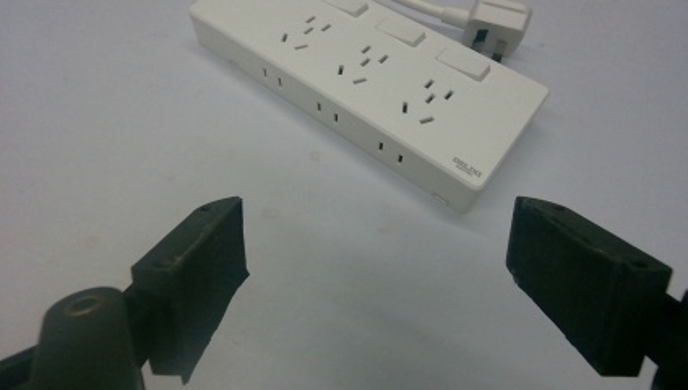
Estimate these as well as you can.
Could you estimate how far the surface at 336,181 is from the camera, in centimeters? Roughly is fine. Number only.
19

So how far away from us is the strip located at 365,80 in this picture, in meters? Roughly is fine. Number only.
0.20

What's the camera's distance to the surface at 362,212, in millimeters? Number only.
183

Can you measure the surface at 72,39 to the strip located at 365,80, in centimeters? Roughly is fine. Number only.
21

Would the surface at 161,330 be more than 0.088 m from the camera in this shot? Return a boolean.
false

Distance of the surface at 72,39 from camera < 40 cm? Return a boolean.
true

